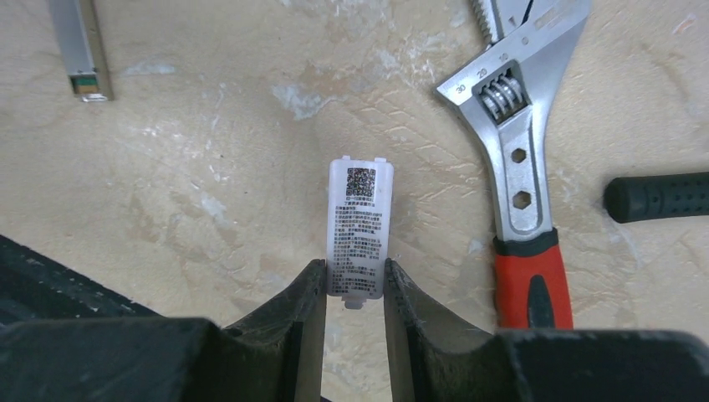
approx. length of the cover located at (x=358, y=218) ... 61 millimeters.
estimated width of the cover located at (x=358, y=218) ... 24 millimeters.
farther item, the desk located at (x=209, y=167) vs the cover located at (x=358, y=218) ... The desk.
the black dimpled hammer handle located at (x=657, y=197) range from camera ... 157 millimeters.
